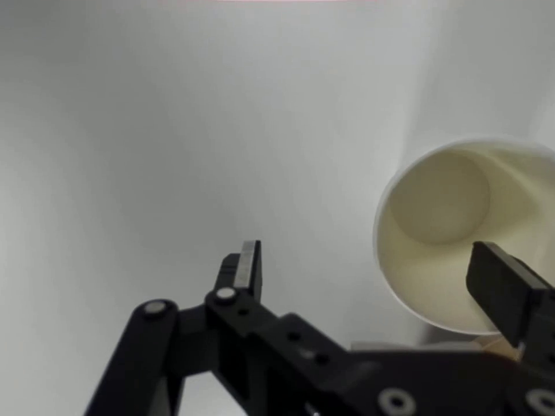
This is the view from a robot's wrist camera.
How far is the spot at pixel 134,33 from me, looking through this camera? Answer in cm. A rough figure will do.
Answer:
approximately 27cm
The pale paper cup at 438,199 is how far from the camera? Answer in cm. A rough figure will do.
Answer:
approximately 25cm
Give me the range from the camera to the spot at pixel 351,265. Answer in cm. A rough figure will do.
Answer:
approximately 27cm
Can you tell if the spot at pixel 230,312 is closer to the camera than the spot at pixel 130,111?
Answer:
yes
